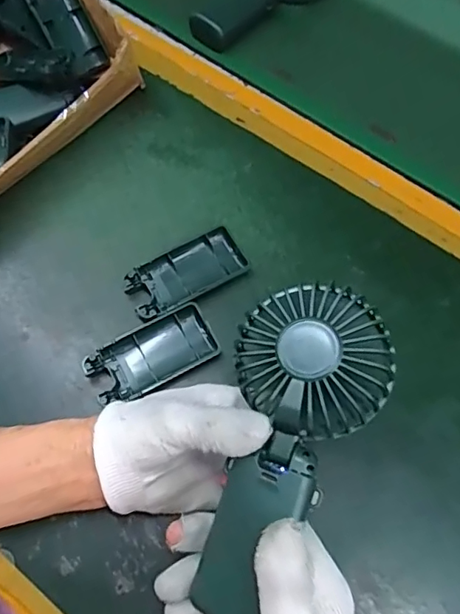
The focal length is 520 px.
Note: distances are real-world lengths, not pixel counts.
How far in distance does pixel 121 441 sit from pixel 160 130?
0.931ft

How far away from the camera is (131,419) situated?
0.972 ft

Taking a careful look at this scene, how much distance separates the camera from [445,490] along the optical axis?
1.195 ft

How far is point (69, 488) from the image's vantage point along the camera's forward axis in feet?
1.002

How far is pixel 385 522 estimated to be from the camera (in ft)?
1.155

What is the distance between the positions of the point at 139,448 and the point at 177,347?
10.1 cm

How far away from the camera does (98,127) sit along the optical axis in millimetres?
451

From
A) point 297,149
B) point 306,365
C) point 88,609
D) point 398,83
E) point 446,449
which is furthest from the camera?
point 398,83

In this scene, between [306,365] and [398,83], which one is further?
[398,83]

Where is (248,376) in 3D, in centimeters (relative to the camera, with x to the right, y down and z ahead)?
(0.9, 3.7, 28.0)

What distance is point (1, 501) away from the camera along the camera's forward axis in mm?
298

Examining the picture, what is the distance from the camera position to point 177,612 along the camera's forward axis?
27.4 centimetres

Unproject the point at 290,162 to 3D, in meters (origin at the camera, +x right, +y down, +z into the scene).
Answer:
(0.051, -0.126, 0.451)

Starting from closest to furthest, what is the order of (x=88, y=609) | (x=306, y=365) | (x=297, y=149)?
(x=306, y=365) → (x=88, y=609) → (x=297, y=149)

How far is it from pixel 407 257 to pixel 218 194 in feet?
0.529

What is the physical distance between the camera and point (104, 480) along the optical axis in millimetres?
298

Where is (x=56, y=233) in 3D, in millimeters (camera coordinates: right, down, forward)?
(-143, -60, 413)

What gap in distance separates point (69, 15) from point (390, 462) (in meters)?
0.453

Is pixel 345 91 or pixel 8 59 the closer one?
pixel 8 59

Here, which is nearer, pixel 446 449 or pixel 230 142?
pixel 446 449

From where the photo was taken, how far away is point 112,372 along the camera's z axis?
1.208 feet

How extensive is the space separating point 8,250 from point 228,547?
0.282 meters

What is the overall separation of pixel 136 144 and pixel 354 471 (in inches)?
12.50
